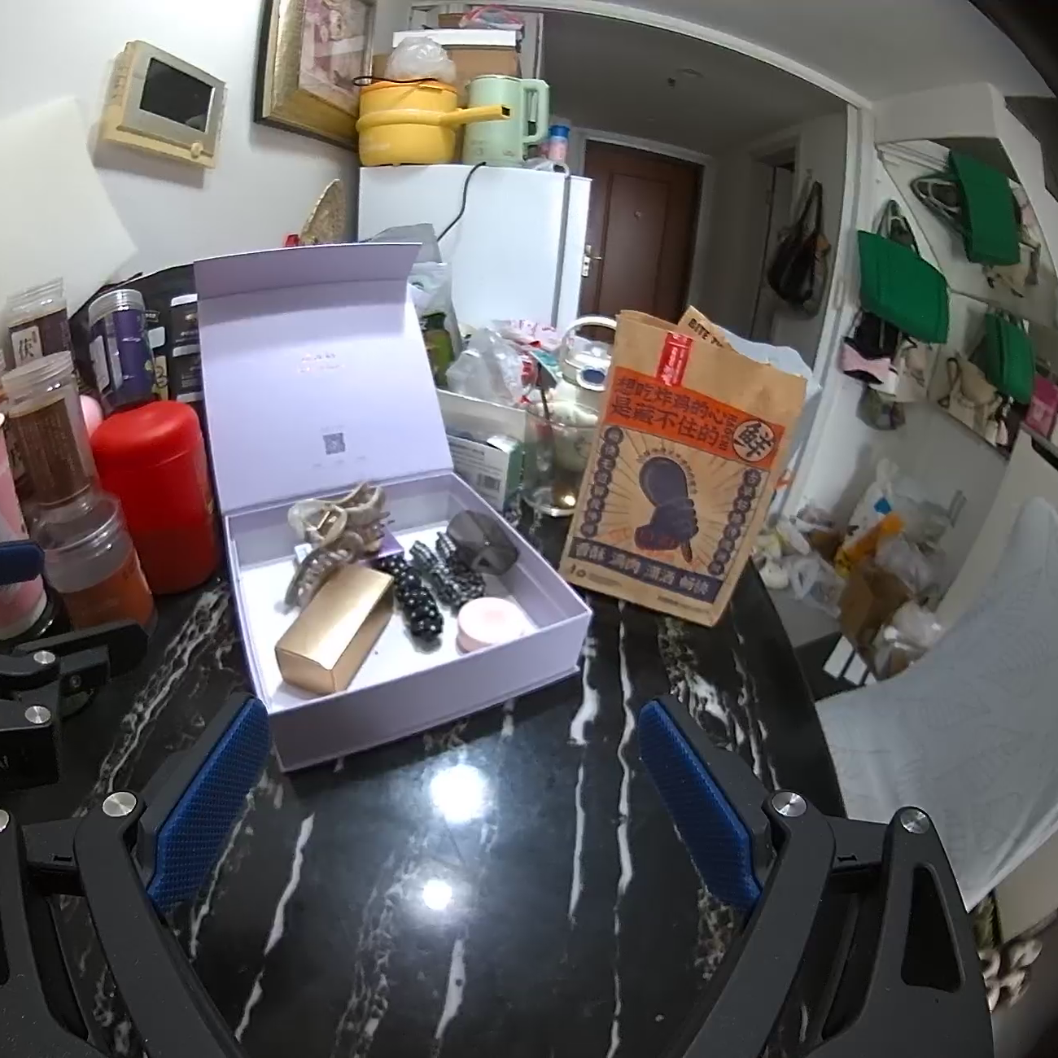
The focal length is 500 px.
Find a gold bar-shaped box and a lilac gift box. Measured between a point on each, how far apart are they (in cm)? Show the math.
Gold bar-shaped box: at (331, 637), depth ≈ 32.1 cm
Lilac gift box: at (322, 398), depth ≈ 43.7 cm
Offset across the image ≈ 20.4 cm
Depth offset = 43.7 − 32.1 = 11.6 cm
Distance = √(offset across the image² + depth offset²) = √(20.4² + 11.6²) = 23.5 cm
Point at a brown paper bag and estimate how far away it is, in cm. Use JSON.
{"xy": [688, 453], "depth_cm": 34.4}
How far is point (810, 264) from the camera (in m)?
1.442
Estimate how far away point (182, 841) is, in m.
0.070
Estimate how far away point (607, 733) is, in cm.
31.5
